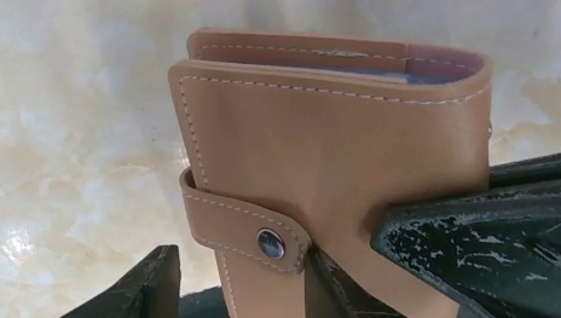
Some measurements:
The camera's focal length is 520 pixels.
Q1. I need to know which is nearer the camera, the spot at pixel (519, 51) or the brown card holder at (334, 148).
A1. The brown card holder at (334, 148).

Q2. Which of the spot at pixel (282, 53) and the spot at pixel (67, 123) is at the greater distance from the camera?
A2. the spot at pixel (67, 123)

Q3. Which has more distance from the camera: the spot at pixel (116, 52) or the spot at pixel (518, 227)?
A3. I'd go with the spot at pixel (116, 52).

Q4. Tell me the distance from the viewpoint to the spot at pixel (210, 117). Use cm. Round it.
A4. 13 cm, roughly.

